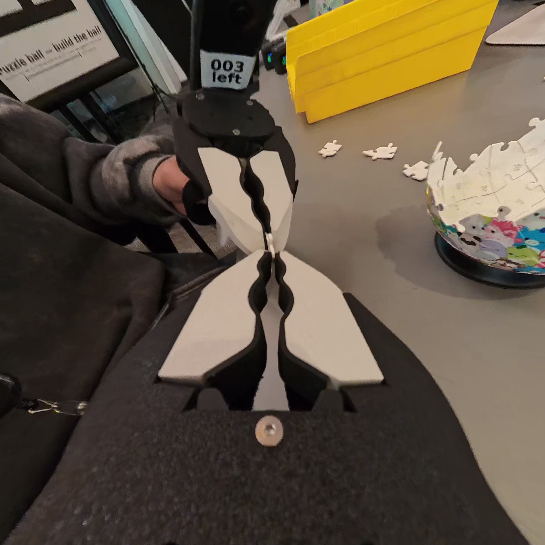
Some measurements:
depth at pixel (x=147, y=65) (millimetres) = 3381
pixel (x=31, y=273) to pixel (x=36, y=278) straight line (millimetres) = 6
depth excess of pixel (x=363, y=275) over pixel (x=517, y=264) (millimetres) = 80
camera range to pixel (x=380, y=267) (millimetres) = 221
distance from pixel (x=268, y=339) to pixel (x=380, y=267) (millimetres) = 127
pixel (x=36, y=278) observed depth (millimetres) = 224
pixel (x=31, y=273) camera depth (millimetres) = 222
